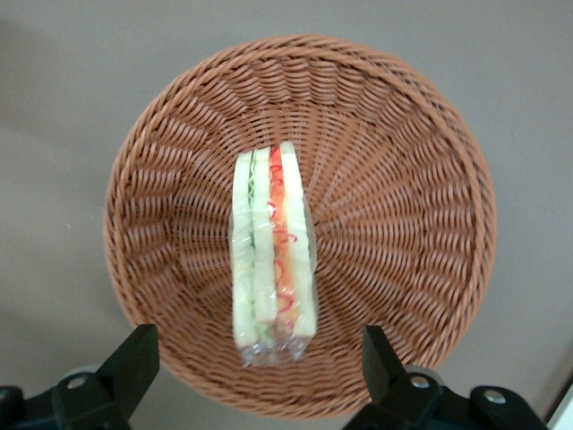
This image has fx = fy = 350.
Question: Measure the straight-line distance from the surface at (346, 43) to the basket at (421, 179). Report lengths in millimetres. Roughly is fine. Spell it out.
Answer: One hundred twenty-three millimetres.

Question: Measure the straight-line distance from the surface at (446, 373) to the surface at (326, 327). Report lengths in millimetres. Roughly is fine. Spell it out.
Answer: One hundred twenty-seven millimetres.

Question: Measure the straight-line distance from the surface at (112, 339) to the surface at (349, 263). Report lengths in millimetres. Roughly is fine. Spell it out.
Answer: Two hundred thirty-nine millimetres.

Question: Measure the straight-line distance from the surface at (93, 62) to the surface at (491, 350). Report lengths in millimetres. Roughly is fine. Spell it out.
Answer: Four hundred forty-two millimetres.

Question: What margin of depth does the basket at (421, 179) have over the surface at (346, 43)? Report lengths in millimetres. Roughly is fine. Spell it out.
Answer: Fifty-two millimetres.

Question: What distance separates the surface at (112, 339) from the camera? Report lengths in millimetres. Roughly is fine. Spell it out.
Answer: Three hundred thirty-four millimetres.

